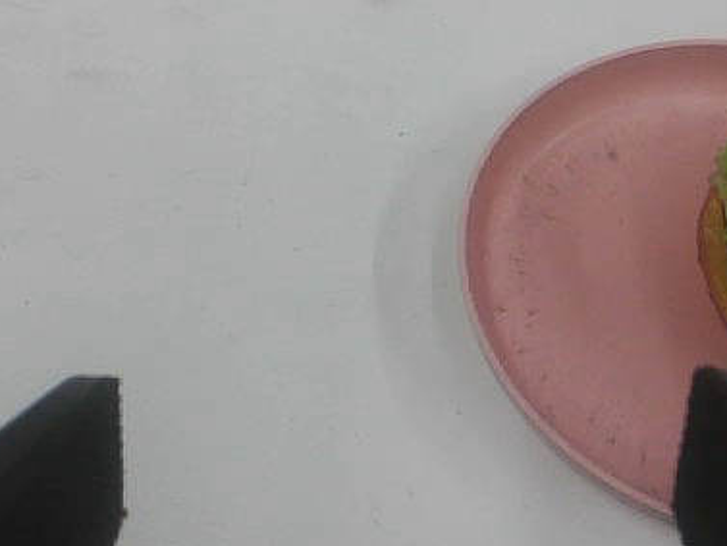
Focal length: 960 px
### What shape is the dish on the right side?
It looks round, with a raised rim, though part of it is cut off by the edge of the photo.

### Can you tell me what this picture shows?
A pink plate with scuff marks sits on a whitish surface, with an orange-brown and green item partly visible on it at the right edge and dark gripper fingers in the lower corners.

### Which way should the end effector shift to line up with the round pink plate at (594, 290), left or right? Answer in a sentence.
The answer is right.

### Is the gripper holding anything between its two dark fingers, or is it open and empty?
The gripper is open, with nothing held between its fingers.

